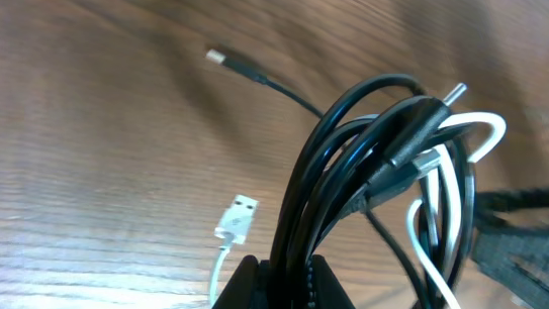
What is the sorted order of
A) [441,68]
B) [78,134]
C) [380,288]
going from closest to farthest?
[78,134], [380,288], [441,68]

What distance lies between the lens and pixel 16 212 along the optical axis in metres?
0.20

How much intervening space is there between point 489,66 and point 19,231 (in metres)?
0.49

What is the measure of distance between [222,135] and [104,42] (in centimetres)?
9.9

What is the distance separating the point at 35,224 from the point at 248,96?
6.44 inches

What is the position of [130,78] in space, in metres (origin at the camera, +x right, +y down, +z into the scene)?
(-0.097, -0.051, 0.225)

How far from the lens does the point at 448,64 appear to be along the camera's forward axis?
36.4cm

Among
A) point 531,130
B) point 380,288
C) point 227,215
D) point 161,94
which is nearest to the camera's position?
point 161,94

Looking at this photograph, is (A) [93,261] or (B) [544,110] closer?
(A) [93,261]

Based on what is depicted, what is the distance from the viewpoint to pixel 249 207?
0.26 metres

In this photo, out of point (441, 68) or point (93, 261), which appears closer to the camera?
point (93, 261)

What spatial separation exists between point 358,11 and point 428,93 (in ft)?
0.39

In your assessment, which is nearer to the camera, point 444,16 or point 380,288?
point 380,288

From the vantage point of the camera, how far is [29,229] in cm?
20.0

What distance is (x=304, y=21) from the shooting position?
0.28 metres

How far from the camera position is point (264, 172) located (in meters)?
0.27

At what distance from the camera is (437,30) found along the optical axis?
35.7 centimetres

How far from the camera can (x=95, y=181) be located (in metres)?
0.22

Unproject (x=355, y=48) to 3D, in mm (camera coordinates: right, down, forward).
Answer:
(76, -99, 307)

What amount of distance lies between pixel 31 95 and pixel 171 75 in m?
0.08

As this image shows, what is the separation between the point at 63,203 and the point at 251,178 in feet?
0.41

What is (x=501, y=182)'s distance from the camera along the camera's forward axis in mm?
407

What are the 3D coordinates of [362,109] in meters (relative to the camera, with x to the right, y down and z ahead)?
(0.084, -0.043, 0.310)
